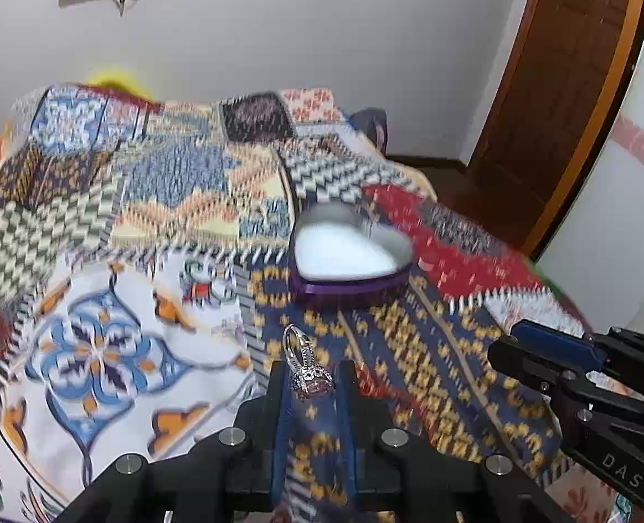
Looking through the camera, the spot at pixel (57, 163) is about 39.0 cm away.
In camera coordinates, the patchwork bedspread at (103, 239) has a depth of 24.1 cm.
The estimated depth of the wooden door at (558, 74) from the camera is 131.9 cm.
The spot at pixel (347, 26) sits 128.1 cm from the camera.
In this image, the depth of the pink stone at (308, 372) is roughly 15.6 cm.
Measured from the camera, the purple heart-shaped box at (349, 261) is 26.2 cm away.
